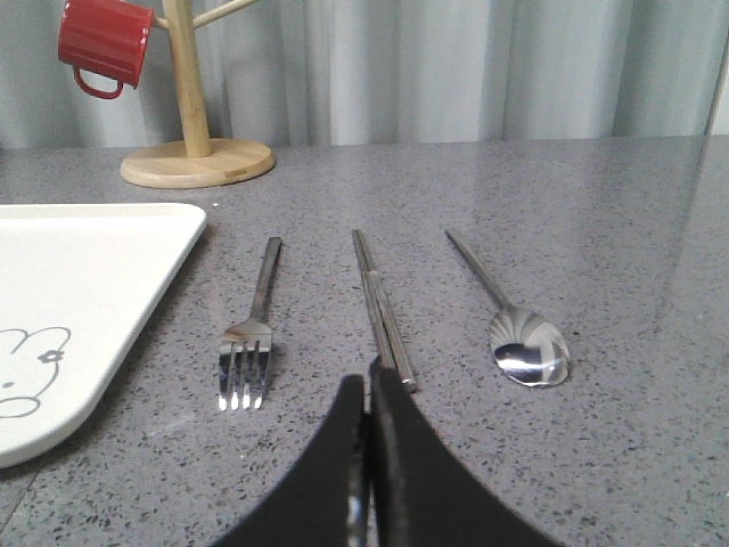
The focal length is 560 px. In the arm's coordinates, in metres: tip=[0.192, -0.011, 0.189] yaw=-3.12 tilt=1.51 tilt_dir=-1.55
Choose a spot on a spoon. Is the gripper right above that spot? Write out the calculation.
Spoon: pixel (526, 352)
Spot straight below the gripper: below the picture
Gap right in the picture ≈ 0.071 m
Gap up in the picture ≈ 0.131 m
Picture right, in the arm's axes = (cos(yaw), sin(yaw)) = (cos(-3.12), sin(-3.12)) = (-1.000, -0.022)
Picture up, in the arm's axes = (-sin(yaw), cos(yaw)) = (0.022, -1.000)
Move = gap right * picture right + gap up * picture up = 0.071 * (-1.000, -0.022) + 0.131 * (0.022, -1.000) = (-0.068, -0.133) m
Target = tip + move = (0.192, -0.011) + (-0.068, -0.133) = (0.124, -0.144) m
Length of the move = sqrt((-0.068)^2 + (-0.133)^2) = 0.149 m
Lined up (within 0.02 m)? 0.149 >= 0.02, so no
